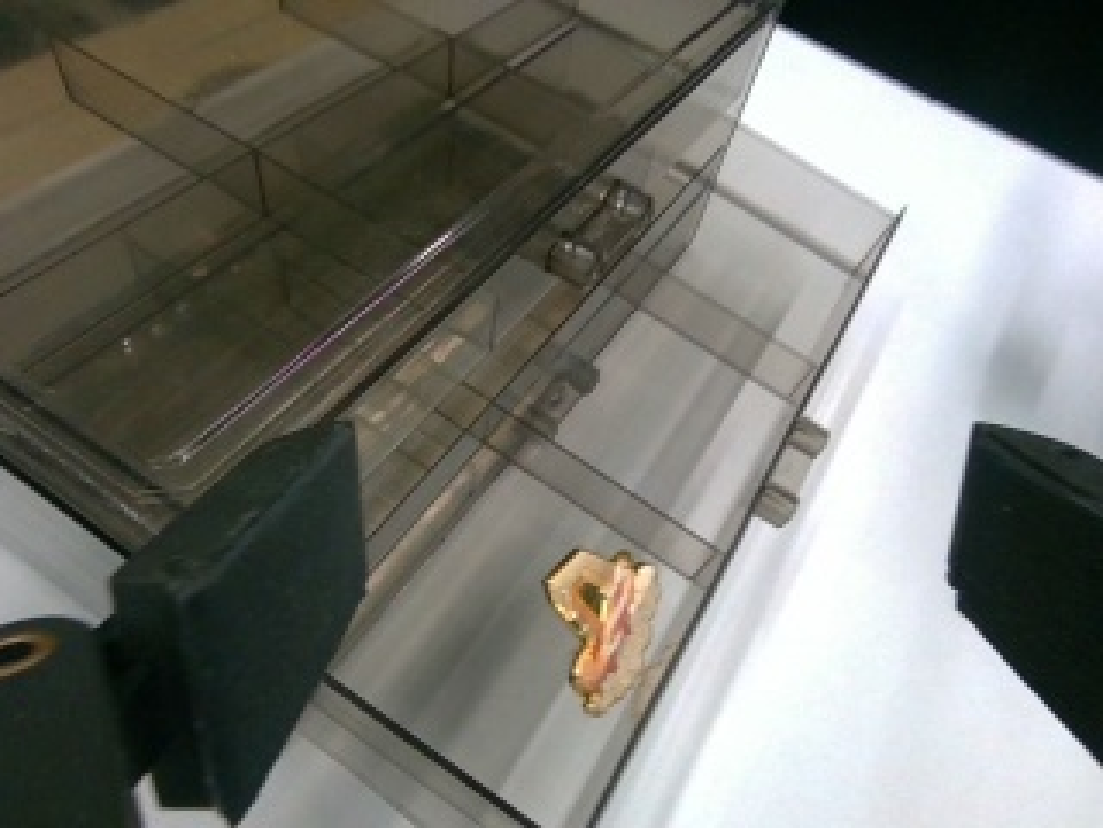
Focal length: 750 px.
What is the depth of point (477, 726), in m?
0.190
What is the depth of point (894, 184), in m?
0.371
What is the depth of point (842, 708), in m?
0.213
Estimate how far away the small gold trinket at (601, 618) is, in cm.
15.8
